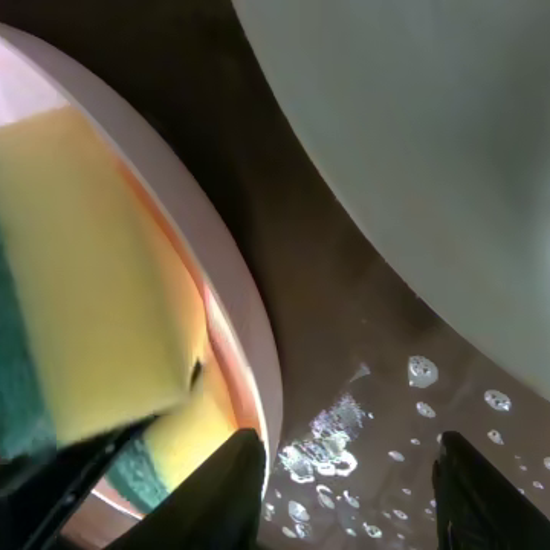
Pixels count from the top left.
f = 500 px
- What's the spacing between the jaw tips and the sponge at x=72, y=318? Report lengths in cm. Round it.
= 6
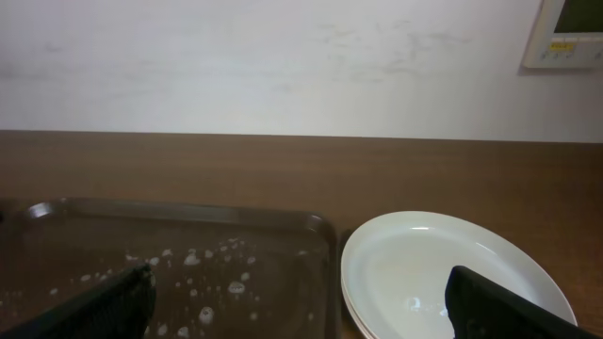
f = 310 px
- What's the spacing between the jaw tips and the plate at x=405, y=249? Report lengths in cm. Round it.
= 27
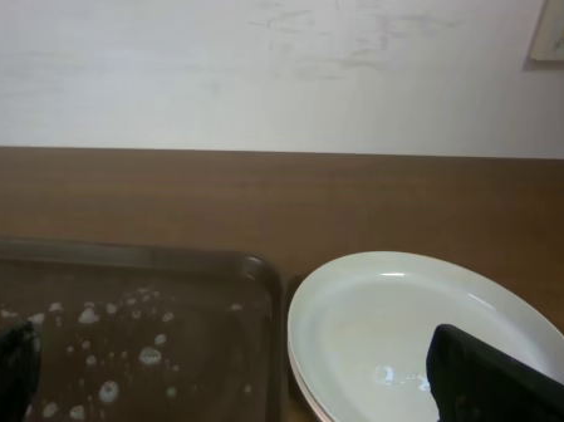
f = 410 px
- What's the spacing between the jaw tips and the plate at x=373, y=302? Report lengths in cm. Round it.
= 27
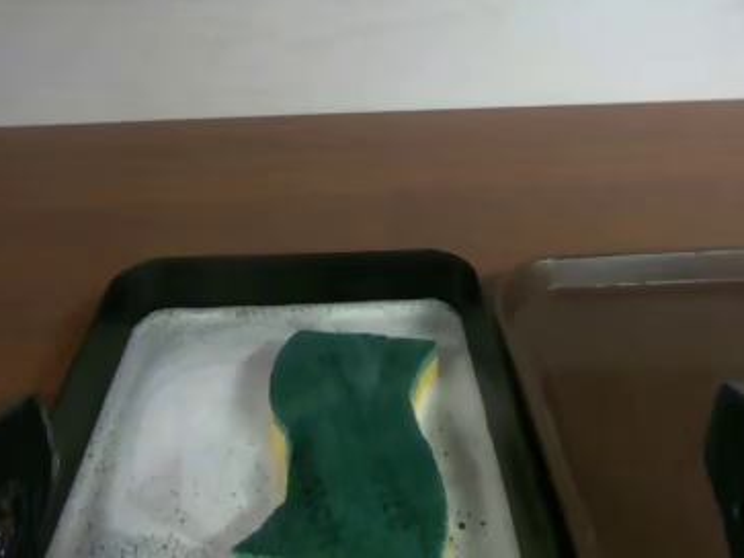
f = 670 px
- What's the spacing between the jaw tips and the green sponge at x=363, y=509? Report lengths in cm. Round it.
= 16
